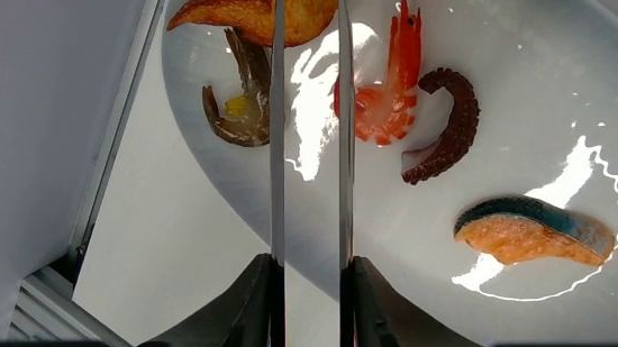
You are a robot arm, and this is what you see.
In reality, the food at (518, 229) is 0.032 metres wide.
A straight line from the white oval plate at (579, 133) to the food at (518, 229) would be 0.056 metres long.
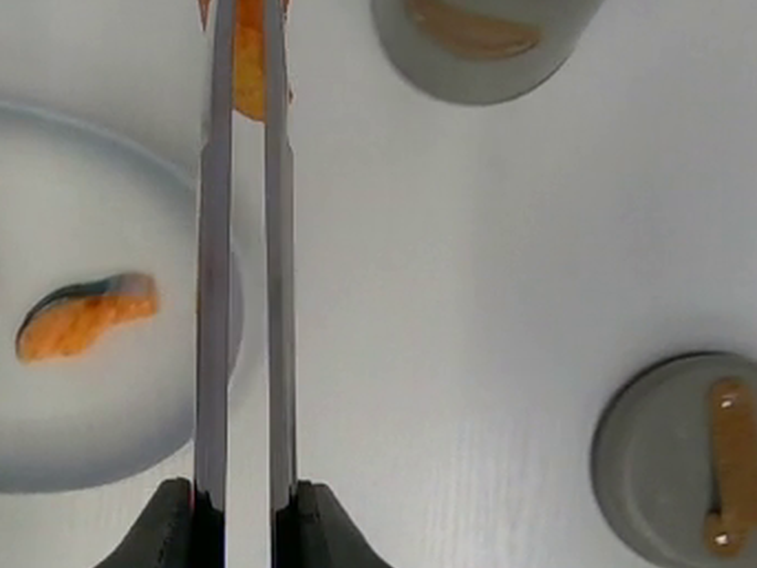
A straight line from the white plate at (65, 202) to the food at (69, 319) would be 0.061 metres long.
